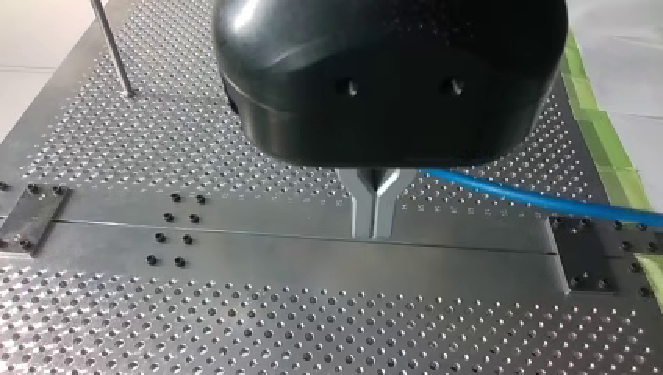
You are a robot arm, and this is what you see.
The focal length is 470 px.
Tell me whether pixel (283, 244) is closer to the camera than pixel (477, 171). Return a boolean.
true
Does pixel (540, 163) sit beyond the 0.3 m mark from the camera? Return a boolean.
true
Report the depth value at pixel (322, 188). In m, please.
0.595 m
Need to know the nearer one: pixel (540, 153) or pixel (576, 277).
pixel (576, 277)
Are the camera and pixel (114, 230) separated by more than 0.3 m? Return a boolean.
true
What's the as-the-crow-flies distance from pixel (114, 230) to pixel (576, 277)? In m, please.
0.511 m
